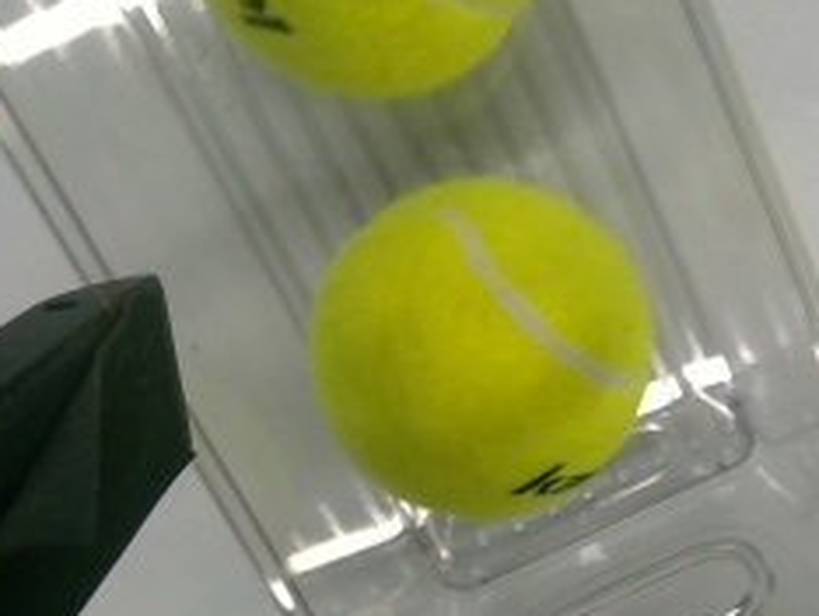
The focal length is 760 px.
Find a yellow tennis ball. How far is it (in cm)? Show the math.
Pixel: (372, 8)
Edges: (218, 14), (512, 14)
Apparent size = 512 − 218 = 294 px
Actual size ≈ 4.9 cm
Depth = focal length × actual size / apparent size = 760 × 4.9 / 294 = 12.7 cm
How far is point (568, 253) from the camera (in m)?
0.134
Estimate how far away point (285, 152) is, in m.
0.179
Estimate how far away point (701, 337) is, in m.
0.195
